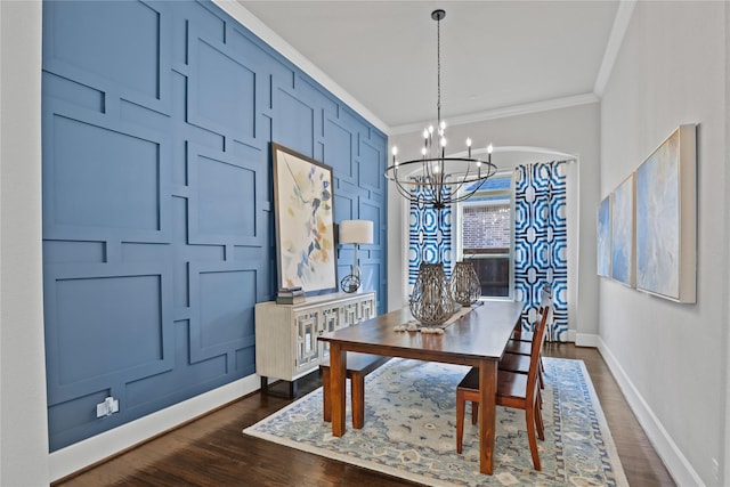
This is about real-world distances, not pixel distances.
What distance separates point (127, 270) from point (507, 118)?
15.9ft

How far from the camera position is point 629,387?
9.84 ft

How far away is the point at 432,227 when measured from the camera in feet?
19.3

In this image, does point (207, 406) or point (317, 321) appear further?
point (317, 321)

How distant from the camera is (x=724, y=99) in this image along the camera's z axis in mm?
1502

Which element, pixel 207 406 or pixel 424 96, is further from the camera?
pixel 424 96

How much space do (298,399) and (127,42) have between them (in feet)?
8.89

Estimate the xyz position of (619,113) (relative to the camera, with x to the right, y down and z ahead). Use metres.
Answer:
(2.36, -1.20, 3.54)

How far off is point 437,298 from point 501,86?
10.2 ft

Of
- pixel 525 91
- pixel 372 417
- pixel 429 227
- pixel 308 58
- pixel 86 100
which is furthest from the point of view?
pixel 429 227

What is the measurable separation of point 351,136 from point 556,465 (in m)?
4.09

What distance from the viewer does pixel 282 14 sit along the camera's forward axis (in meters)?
3.18

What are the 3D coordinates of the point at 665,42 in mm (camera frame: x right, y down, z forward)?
(1750, -1169, 2229)

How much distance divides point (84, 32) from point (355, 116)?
3321 millimetres

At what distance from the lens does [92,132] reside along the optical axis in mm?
2115

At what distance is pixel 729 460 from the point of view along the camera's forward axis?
1139mm

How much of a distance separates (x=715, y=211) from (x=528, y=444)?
59.1 inches

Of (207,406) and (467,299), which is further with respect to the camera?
(467,299)

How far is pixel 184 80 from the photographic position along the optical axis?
268 cm

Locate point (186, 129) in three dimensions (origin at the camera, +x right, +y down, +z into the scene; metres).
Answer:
(-1.25, -0.80, 2.69)

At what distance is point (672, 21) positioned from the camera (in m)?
2.11

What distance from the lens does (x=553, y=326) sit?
5.12m

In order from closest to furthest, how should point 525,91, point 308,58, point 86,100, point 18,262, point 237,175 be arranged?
point 18,262
point 86,100
point 237,175
point 308,58
point 525,91
